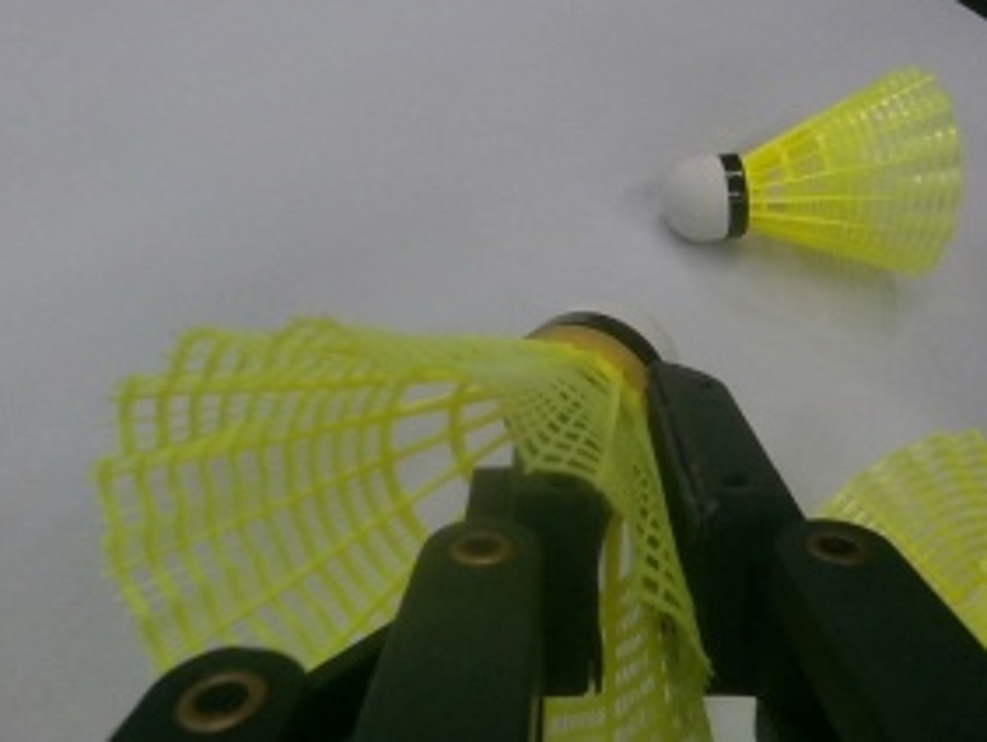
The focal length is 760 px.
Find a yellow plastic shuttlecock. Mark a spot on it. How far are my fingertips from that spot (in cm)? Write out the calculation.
Where the fingertips would meet: at (608, 431), depth: about 11.4 cm
Yellow plastic shuttlecock: at (848, 183), depth: about 22.9 cm
Ahead = object depth - fingertip depth = 22.9 - 11.4 = 11.5 cm
Right of the fingertips: about 8.3 cm
Down from the fingertips: about -6.7 cm
Distance = sqrt(ahead^2 + right^2 + down^2) = sqrt(11.5^2 + 8.3^2 + (-6.7)^2) = 15.7 cm
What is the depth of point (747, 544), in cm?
7.4
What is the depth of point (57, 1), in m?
0.25
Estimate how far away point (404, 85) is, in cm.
26.8
